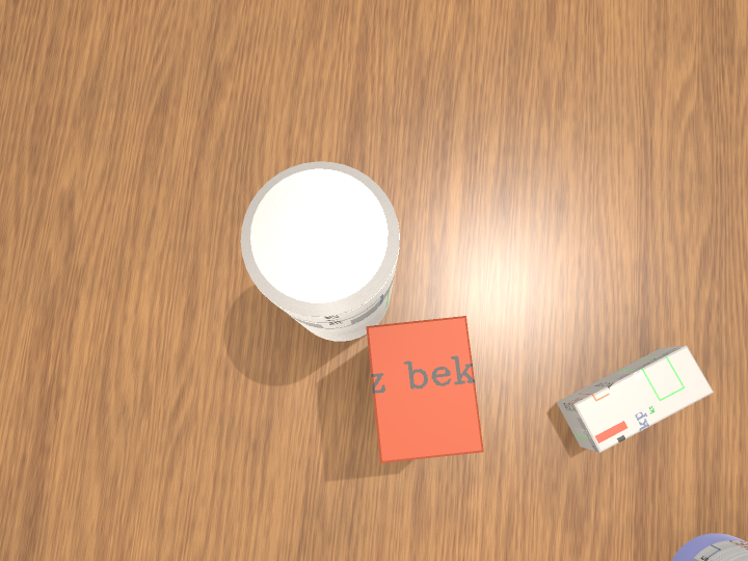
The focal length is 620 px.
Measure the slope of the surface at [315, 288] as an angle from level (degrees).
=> 0
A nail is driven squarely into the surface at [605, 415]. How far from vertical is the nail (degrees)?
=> 0
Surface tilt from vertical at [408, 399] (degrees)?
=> 90
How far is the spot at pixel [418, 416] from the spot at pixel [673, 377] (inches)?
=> 6.0
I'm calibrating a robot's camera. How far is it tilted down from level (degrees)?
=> 81
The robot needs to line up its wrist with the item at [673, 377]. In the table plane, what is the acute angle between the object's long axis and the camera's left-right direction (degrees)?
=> 27
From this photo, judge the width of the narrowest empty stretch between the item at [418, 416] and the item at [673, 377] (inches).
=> 2.3
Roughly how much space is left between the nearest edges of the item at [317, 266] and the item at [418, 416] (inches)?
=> 0.2
